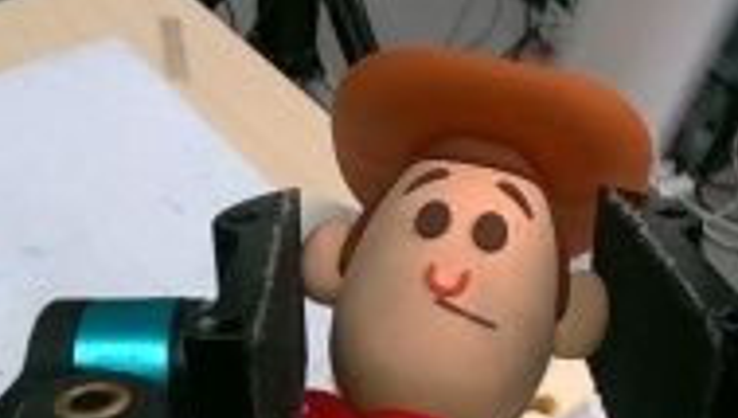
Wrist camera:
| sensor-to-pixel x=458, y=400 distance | 99 mm |
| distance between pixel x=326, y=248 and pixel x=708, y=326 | 57 mm |
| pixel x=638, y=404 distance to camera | 99 mm |
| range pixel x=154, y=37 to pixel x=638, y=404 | 482 mm |
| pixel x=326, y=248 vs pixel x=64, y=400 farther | pixel x=326, y=248 |
